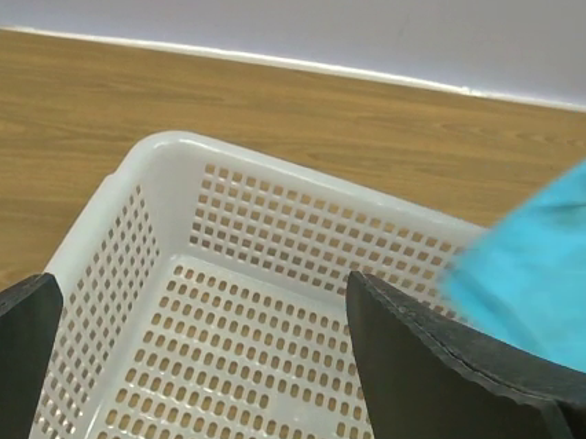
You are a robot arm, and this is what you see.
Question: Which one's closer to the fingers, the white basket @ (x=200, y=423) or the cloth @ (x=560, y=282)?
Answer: The cloth

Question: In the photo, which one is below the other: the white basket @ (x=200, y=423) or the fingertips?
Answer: The white basket @ (x=200, y=423)

